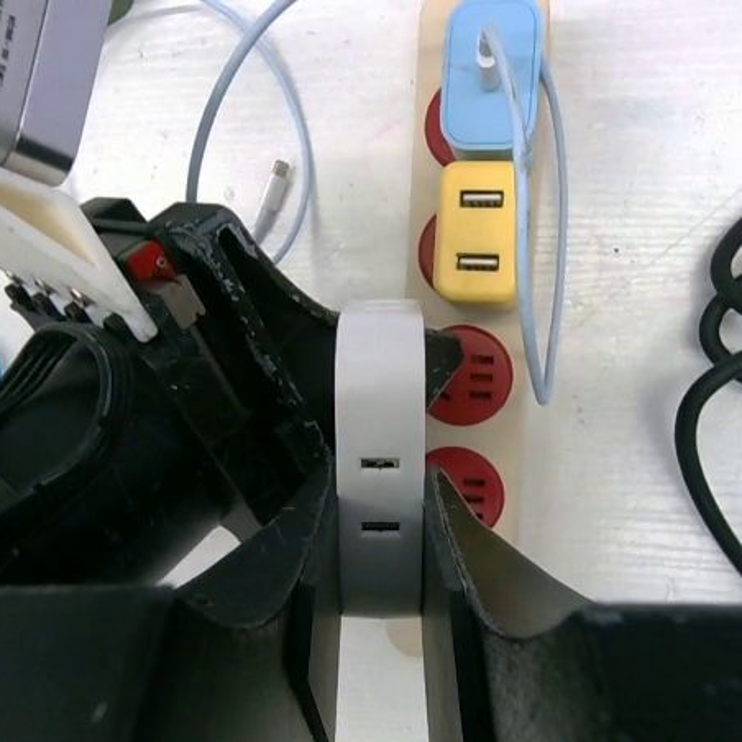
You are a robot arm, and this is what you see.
Need the yellow plug's length. (Unit: cm)
Answer:
4.0 centimeters
For a two-finger grasp, how wide is the yellow plug, in cm?
Answer:
2.2 centimeters
I want to know how far the yellow plug is from the camera. (Unit: cm)
Answer:
18.5 centimeters
